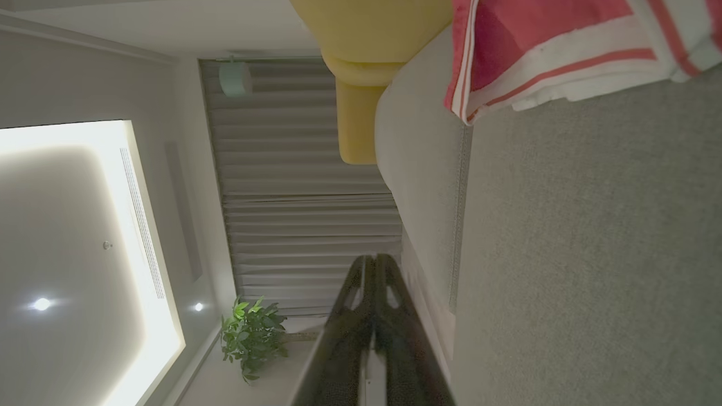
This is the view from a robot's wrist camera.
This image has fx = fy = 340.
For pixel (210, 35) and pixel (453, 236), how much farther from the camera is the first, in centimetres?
183 cm.
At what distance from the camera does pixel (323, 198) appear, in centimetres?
380 cm.
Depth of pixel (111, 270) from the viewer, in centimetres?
260 cm.
